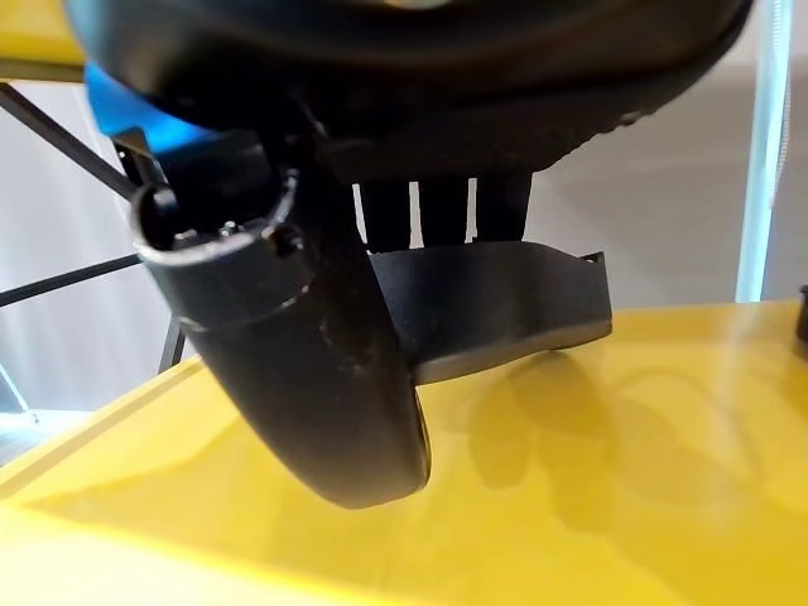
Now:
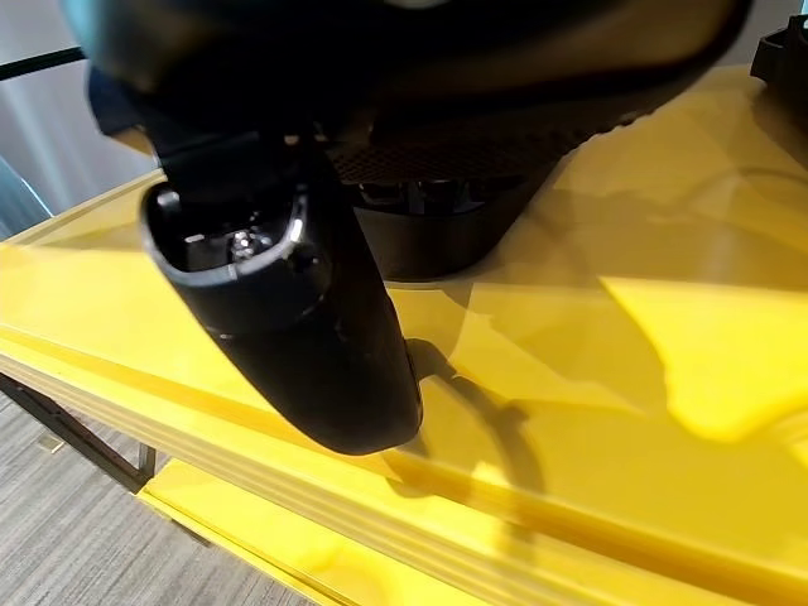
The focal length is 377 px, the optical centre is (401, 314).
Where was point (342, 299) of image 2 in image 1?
on the gripper
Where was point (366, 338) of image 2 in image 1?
on the gripper
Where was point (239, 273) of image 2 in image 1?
moved
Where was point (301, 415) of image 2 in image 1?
on the gripper
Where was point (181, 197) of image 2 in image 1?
on the gripper
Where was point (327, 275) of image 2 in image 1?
on the gripper
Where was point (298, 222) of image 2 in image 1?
moved
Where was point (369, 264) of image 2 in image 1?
on the gripper
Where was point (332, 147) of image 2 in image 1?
on the gripper
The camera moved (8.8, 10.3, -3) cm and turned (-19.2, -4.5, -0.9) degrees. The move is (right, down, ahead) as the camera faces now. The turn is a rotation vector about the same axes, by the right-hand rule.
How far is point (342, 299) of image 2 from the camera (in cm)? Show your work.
Same point in image 1: it moves with the camera, so can't triangulate
Depth by eye: about 6.0 cm
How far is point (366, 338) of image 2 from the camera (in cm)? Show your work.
Same point in image 1: it moves with the camera, so can't triangulate
Depth by eye: about 6.5 cm
